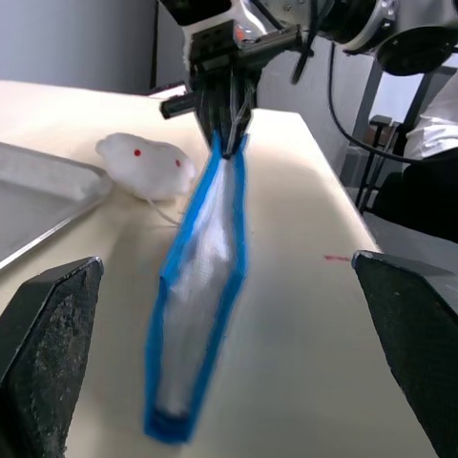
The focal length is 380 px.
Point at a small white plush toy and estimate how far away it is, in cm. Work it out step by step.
Position in the image: (143, 164)
Endpoints: (134, 195), (152, 140)
Apparent size = √((152 − 134)² + (195 − 140)²) = 58 px
True size ≈ 4.9 cm
Distance = focal length × true size / apparent size = 380 × 4.9 / 58 = 32.1 cm
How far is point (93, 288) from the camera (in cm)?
9.3
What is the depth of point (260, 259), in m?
0.267
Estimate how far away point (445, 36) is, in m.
0.300
